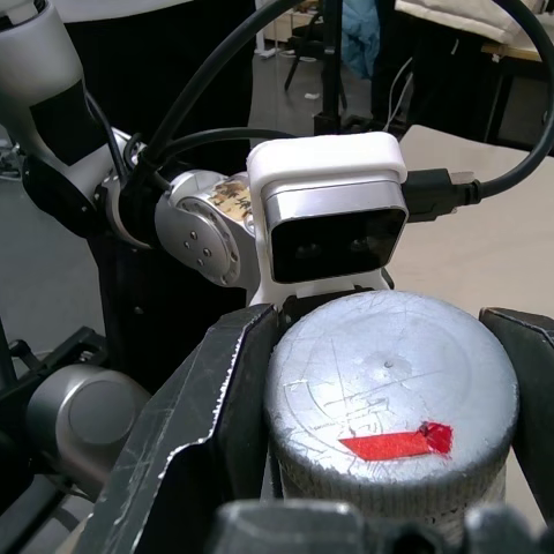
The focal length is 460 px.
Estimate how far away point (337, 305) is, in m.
0.097
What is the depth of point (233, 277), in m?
0.253
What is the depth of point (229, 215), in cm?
23.4
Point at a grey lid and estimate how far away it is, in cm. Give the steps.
Position in the image: (380, 362)
Edge pixels: (267, 380), (514, 425)
Size in the image = √((514 − 267)² + (425 − 380)²) = 251 px
Physical size ≈ 4.2 cm
Distance = focal length × physical size ÷ size in the image = 460 × 4.2 ÷ 251 = 7.7 cm
